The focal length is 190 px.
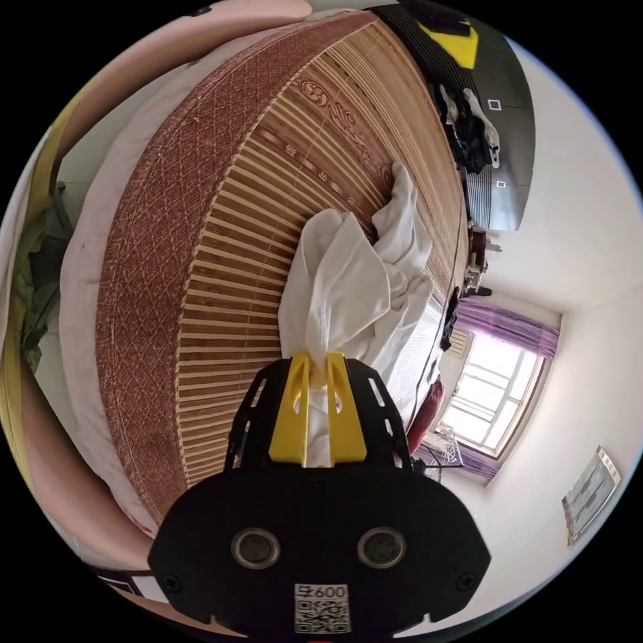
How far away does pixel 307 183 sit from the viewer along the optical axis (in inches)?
6.66

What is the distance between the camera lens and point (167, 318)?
0.384ft

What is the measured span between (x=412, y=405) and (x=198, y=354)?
1.071m

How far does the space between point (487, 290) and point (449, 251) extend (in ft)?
13.354

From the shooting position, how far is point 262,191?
142 mm

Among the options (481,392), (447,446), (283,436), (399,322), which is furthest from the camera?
(481,392)

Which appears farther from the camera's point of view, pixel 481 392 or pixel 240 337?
pixel 481 392

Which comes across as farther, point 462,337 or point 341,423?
point 462,337

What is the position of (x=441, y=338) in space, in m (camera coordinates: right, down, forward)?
(0.851, 0.113, 1.206)

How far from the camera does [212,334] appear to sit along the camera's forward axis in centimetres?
14.8

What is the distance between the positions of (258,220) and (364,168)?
0.186 metres

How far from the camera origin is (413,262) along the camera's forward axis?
1.025ft

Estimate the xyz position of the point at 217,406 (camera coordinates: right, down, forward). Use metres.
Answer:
(-0.104, 0.084, 0.165)

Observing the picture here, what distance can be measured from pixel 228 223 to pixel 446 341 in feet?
5.598

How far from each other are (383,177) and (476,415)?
536.9 centimetres

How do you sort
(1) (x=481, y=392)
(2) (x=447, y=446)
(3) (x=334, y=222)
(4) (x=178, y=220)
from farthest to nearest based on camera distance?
(1) (x=481, y=392) > (2) (x=447, y=446) > (3) (x=334, y=222) > (4) (x=178, y=220)

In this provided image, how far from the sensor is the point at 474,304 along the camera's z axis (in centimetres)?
347.5

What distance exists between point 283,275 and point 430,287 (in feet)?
0.948

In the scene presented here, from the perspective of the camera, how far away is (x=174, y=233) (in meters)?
0.105

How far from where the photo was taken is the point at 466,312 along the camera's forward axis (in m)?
3.593

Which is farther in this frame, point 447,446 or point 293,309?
point 447,446

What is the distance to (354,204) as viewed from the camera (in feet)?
0.743

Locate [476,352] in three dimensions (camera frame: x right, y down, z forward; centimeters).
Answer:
(364.8, 67.5, 359.8)
